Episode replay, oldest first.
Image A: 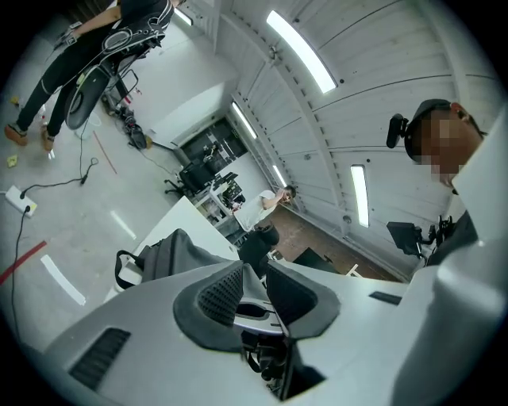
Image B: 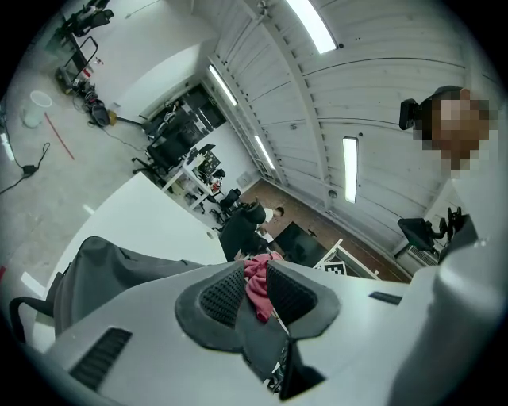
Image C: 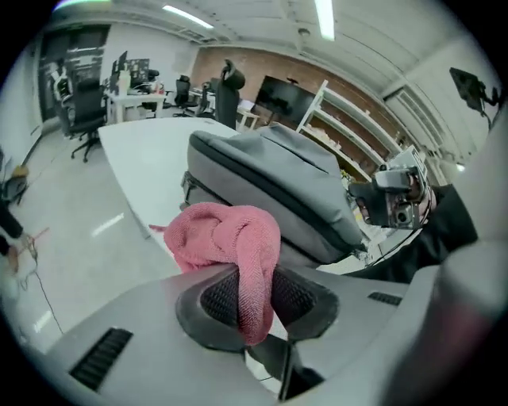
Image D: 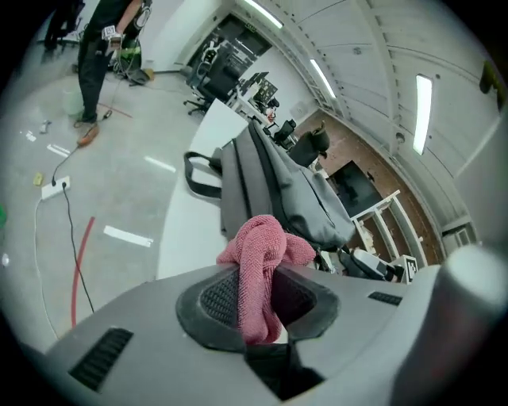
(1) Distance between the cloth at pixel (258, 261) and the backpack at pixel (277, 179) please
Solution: 0.10 meters
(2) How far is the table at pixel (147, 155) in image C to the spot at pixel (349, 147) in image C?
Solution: 3.16 meters
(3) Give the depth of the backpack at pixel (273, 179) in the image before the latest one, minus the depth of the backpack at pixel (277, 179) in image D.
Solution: -0.02 meters
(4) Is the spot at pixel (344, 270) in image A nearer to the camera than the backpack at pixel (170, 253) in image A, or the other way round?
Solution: the backpack at pixel (170, 253) in image A
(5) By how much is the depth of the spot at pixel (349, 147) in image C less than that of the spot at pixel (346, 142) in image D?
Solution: 0.88 meters
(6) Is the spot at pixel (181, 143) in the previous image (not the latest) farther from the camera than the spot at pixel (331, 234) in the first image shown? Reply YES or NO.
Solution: NO
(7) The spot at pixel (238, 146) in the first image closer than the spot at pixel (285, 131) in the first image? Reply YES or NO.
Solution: NO
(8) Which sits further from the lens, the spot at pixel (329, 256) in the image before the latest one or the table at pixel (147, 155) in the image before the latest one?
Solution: the table at pixel (147, 155) in the image before the latest one
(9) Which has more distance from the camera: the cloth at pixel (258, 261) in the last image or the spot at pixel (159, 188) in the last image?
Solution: the spot at pixel (159, 188) in the last image
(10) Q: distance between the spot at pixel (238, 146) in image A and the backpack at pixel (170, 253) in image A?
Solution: 4.64 meters
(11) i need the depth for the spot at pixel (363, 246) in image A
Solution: 2.36 meters
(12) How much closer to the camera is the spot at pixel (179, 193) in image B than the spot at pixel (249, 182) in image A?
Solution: 2.04 meters
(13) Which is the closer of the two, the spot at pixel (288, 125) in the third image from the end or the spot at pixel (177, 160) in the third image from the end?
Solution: the spot at pixel (177, 160) in the third image from the end
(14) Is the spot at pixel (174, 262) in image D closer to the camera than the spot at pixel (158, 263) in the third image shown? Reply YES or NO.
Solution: YES
